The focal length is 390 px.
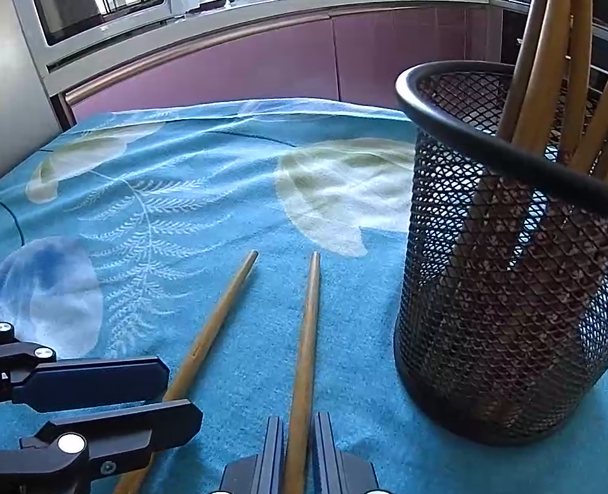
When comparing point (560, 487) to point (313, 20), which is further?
point (313, 20)

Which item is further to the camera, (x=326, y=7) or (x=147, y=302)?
(x=326, y=7)

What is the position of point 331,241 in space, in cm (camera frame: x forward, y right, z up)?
(19.8, 1.4, 0.3)

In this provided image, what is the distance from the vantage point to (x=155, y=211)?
9.49 inches

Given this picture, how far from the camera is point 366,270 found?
0.587 ft

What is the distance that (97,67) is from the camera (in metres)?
0.58

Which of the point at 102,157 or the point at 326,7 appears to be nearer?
the point at 102,157

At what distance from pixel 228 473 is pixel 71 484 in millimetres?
42

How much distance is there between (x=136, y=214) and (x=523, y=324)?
233 mm

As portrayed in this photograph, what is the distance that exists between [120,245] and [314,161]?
5.43 inches

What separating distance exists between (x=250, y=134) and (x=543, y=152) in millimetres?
244

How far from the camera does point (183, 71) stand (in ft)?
2.35

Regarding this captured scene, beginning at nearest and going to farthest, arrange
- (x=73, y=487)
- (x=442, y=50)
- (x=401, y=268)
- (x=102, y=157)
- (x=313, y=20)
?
(x=73, y=487) → (x=401, y=268) → (x=102, y=157) → (x=313, y=20) → (x=442, y=50)

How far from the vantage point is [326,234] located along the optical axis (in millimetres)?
202

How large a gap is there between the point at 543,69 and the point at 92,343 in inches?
8.44

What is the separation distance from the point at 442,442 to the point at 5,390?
6.08 inches

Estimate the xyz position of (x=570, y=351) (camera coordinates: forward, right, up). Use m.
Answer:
(0.083, 0.071, -0.024)

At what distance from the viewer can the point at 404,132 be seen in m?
0.28

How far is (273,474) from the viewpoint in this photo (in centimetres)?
8.5

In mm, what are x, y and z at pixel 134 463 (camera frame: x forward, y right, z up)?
(92, -50, -60)

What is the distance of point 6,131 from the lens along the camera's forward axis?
413mm

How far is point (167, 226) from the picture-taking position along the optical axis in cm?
22.7

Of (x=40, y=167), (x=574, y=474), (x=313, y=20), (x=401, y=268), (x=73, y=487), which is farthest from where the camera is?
(x=313, y=20)
